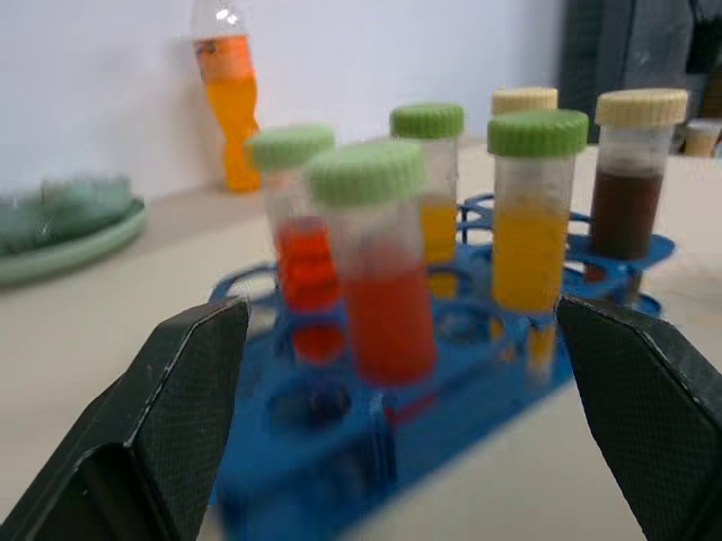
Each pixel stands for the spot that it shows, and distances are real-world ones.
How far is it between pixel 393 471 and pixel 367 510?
0.01m

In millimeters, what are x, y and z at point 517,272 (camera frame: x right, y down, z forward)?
(64, 0, 180)

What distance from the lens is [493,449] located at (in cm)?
17.1

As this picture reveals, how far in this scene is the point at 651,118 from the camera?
0.18 m

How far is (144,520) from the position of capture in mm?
61

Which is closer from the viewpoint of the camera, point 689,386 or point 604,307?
point 689,386

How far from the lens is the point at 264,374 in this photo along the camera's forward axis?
16.0cm

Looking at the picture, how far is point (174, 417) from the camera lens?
6.4 cm

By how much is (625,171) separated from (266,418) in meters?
0.18

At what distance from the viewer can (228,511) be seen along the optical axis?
126 millimetres

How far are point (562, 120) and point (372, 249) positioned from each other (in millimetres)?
86

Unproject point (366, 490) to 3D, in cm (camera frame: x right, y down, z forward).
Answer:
(0.2, 7.3, 14.7)

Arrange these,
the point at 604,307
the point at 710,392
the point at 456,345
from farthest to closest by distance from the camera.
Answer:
the point at 456,345, the point at 604,307, the point at 710,392

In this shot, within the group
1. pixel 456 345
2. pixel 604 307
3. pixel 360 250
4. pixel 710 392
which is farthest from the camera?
pixel 456 345

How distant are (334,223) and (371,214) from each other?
0.040ft

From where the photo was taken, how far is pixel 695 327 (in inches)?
9.02

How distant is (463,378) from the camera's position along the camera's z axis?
156 mm

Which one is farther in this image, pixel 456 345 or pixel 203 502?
pixel 456 345

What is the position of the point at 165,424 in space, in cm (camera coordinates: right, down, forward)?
(-2.7, 2.1, 6.2)

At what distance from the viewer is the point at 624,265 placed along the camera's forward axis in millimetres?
208

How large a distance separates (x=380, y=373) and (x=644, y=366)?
0.09 meters

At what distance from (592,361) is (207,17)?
1.760ft

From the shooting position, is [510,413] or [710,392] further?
[510,413]
